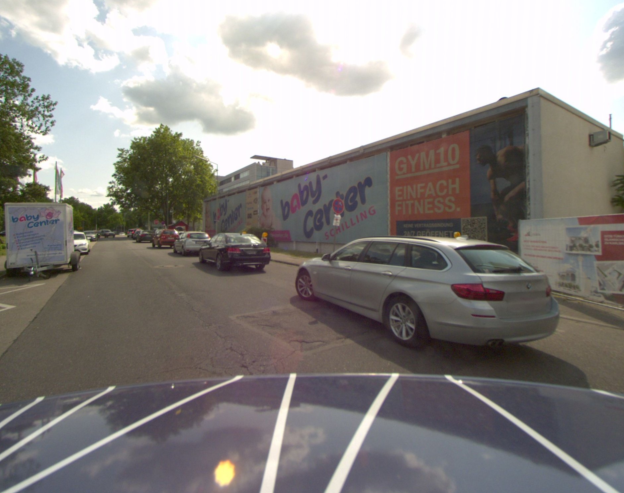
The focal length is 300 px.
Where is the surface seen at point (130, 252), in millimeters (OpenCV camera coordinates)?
(-12560, 415, 20115)

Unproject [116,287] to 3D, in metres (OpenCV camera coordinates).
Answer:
(-5.70, 1.17, 8.52)

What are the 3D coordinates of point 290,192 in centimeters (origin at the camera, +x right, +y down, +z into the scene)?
(-225, -529, 2893)

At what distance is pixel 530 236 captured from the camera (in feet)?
27.9

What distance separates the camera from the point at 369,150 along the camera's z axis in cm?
1998

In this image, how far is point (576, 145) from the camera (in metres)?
14.5

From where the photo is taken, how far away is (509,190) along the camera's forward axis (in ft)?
45.3

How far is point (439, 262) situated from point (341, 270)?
2.01 m

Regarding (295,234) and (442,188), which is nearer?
(442,188)

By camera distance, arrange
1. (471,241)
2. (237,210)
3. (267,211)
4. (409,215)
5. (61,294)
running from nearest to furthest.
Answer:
(61,294)
(471,241)
(409,215)
(267,211)
(237,210)

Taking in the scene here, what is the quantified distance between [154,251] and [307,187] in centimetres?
1333

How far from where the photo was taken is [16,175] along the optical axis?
40.9m

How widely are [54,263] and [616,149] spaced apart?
28.1 metres

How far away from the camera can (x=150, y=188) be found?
53.7 m

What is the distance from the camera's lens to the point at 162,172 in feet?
170

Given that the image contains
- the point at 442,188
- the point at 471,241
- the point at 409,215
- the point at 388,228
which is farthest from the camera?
the point at 388,228

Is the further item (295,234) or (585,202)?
(295,234)

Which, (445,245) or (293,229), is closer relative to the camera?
(445,245)

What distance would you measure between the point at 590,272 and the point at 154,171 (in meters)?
60.1

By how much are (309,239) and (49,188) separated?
41235 mm

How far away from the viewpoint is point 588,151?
1549 cm

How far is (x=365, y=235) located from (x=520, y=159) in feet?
32.0

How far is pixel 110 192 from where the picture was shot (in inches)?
2282
